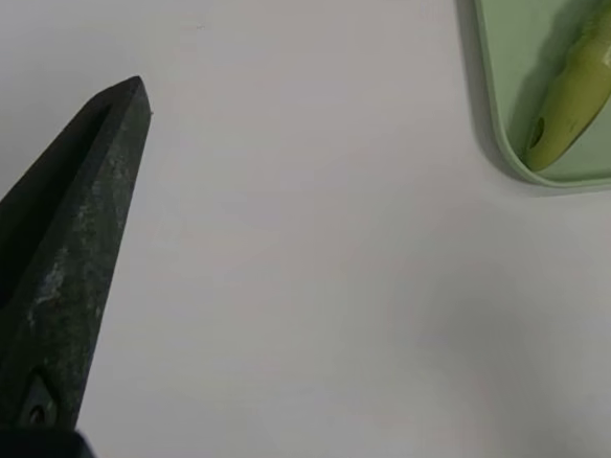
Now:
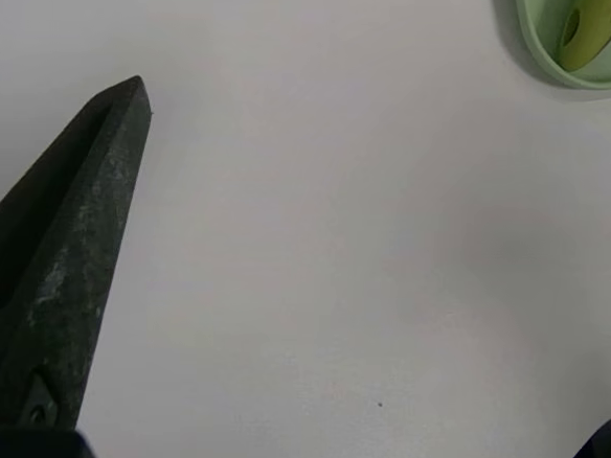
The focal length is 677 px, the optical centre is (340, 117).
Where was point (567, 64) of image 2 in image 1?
[532, 164]
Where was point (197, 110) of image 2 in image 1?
[205, 189]
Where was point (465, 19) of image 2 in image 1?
[444, 119]
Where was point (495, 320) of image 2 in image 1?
[459, 391]
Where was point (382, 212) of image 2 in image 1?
[363, 288]
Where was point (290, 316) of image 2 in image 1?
[276, 378]
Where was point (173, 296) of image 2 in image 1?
[173, 355]
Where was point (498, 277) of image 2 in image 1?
[463, 352]
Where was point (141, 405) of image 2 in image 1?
[138, 454]
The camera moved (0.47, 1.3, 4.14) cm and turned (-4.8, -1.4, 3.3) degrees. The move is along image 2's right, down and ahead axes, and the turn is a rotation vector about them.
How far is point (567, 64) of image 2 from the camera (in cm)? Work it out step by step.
In image 1: (532, 164)
Lens distortion: small
Without the rotation = (532, 164) rotated by (4.8, 1.4, -3.3) degrees = (550, 96)
Disparity in y = 96 − 64 = 32 px
Pixels from centre = 96 − 117 = -21 px
Depth = (focal length × move down − pixels from centre × move ahead) / disparity = (677 × 1.3 − (-21) × 4.14) / 32 = (880.1 − (-86.94)) / 32 = 967.04 / 32 = 30.2 cm
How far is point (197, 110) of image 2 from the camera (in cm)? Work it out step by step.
In image 1: (205, 189)
Lens distortion: small
Without the rotation = (205, 189) rotated by (4.8, 1.4, -3.3) degrees = (226, 139)
Disparity in x = 226 − 197 = 29 px
Pixels from centre = 226 − 340 = -114 px
Depth = (focal length × move right − pixels from centre × move ahead) / disparity = (677 × 0.47 − (-114) × 4.14) / 29 = (318.19 − (-471.96)) / 29 = 790.15 / 29 = 27.2 cm
